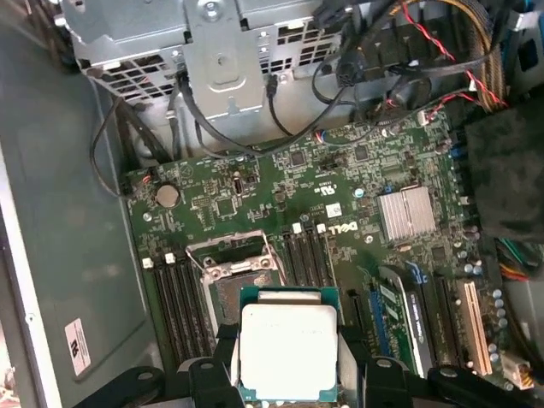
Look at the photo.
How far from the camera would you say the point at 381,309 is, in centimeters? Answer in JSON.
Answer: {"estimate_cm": 29.5}
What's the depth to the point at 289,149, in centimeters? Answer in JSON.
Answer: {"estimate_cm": 31.4}
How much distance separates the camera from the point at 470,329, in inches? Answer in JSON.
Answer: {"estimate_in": 12.0}
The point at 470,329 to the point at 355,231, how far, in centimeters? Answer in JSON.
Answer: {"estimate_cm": 13.7}
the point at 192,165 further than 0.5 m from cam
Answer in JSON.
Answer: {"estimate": false}
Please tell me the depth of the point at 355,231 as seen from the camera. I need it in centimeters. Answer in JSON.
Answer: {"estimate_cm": 31.4}
